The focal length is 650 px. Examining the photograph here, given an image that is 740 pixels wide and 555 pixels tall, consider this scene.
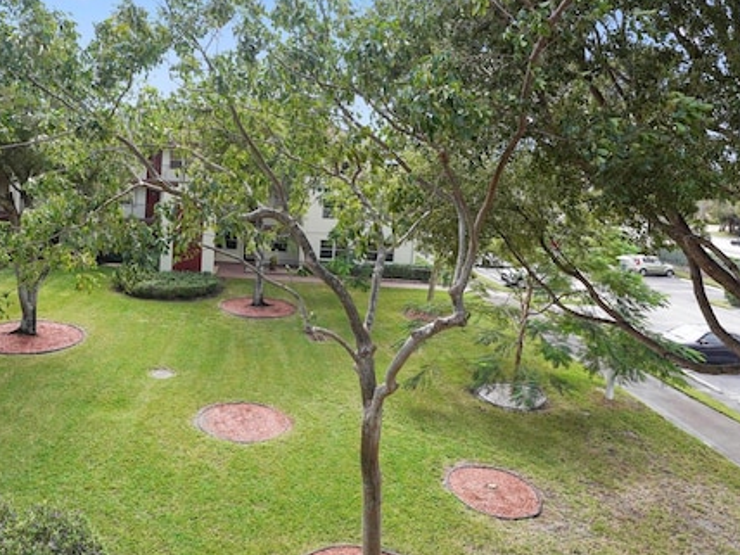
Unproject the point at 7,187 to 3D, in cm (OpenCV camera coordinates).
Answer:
(-1106, -275, 1890)

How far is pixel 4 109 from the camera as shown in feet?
24.1

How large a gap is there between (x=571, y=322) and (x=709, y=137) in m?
5.50

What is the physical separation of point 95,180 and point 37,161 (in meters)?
10.1

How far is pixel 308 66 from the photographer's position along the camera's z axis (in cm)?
780

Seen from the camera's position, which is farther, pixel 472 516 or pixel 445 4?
pixel 472 516

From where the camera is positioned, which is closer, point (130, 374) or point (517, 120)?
point (517, 120)

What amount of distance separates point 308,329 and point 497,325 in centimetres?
944

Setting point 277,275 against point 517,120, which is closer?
point 517,120

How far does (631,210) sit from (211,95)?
5.33m

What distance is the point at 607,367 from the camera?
1428cm

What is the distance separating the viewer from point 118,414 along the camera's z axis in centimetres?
1345

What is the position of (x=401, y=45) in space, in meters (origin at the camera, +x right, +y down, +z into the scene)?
(0.34, -2.56, 7.22)

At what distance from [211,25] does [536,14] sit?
13.3ft

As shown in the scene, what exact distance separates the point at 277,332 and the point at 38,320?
7571 mm

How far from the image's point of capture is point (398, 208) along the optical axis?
9.61 m

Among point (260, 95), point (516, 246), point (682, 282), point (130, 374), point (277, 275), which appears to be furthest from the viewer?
point (682, 282)

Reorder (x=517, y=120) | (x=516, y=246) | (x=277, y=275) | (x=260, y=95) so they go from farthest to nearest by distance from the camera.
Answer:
(x=277, y=275) > (x=516, y=246) > (x=260, y=95) > (x=517, y=120)

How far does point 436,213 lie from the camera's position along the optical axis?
33.1 ft

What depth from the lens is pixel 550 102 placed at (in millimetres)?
7825

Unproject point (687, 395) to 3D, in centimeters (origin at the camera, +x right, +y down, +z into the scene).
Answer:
(852, 317, 1838)

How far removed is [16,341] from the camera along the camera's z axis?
56.6ft

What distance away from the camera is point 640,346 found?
12549 mm
